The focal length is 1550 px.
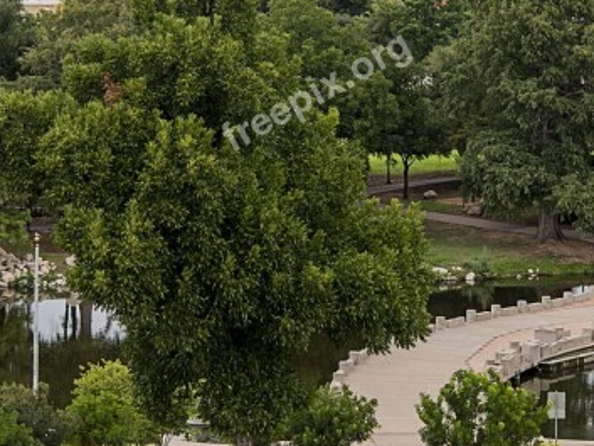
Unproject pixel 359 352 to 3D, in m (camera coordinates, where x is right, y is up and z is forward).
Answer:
(2.06, -4.27, 51.59)

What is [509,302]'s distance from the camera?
6934 centimetres

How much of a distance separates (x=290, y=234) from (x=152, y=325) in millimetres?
3531

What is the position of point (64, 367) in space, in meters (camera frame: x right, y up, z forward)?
(-8.18, -5.09, 55.50)

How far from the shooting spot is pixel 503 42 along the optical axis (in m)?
76.8

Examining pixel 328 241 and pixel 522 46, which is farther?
pixel 522 46

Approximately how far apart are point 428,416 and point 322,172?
5974 millimetres

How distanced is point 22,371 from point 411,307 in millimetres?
23777

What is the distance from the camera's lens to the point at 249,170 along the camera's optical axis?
3308 cm

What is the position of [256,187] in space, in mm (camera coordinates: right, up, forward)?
(-848, 746, 32781)

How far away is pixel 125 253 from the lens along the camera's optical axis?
3137cm

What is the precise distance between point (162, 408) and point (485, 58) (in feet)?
155

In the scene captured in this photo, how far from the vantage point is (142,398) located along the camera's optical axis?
34.8 meters

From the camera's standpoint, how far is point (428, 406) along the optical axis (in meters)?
32.9

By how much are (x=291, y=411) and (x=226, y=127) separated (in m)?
6.27

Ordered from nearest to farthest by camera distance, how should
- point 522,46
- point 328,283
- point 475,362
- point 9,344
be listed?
1. point 328,283
2. point 475,362
3. point 9,344
4. point 522,46

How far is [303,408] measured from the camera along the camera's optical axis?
33.8m

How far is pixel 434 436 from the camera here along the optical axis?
3262 centimetres

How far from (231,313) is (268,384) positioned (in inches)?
77.5

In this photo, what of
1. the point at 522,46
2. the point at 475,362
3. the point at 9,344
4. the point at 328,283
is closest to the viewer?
the point at 328,283

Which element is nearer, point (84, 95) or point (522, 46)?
point (84, 95)

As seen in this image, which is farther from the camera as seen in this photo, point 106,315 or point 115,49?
point 106,315

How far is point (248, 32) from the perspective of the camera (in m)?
35.3
